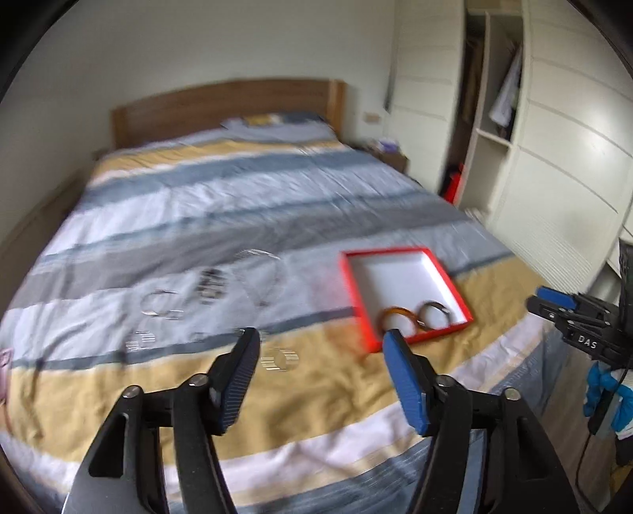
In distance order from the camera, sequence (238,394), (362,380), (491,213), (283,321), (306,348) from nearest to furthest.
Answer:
(238,394), (362,380), (306,348), (283,321), (491,213)

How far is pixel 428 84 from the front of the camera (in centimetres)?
132.6

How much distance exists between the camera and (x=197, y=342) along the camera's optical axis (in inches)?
13.44

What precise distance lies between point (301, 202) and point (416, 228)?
36.1 centimetres

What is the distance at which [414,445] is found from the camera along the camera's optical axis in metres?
0.242

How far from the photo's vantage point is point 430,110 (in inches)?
55.99

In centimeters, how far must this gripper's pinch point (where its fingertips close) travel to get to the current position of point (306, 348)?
24.4

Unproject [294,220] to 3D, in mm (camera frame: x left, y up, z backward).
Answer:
(76, 135, -655)

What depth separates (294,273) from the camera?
0.489 meters

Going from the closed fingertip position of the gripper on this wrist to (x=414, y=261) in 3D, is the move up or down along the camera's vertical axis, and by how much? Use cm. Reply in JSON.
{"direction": "up", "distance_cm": 5.4}

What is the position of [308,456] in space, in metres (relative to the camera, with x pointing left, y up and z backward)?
(0.017, -0.228, -0.233)

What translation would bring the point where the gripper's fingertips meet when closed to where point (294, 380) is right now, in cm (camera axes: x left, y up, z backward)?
(3.8, -12.0, -18.3)

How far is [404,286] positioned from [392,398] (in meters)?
0.240

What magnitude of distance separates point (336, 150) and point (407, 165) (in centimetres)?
83.8

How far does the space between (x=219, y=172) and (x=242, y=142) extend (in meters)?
0.455

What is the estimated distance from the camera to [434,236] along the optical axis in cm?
63.5

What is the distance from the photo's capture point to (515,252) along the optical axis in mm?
1104

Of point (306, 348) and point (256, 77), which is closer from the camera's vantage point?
point (306, 348)

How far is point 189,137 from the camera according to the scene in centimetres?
123.6

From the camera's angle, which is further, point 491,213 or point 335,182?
point 491,213

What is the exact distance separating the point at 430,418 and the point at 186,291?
467 millimetres

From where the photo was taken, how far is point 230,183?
2.825 feet

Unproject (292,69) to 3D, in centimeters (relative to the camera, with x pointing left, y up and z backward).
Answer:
(22.7, 153.5, -139.9)

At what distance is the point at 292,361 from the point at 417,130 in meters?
1.975

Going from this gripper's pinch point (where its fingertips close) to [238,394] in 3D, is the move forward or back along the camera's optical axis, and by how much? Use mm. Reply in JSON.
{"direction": "back", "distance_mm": 52}

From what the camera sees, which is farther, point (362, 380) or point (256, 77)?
point (256, 77)

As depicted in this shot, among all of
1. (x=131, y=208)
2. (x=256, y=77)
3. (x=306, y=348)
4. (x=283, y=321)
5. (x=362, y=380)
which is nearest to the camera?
(x=362, y=380)
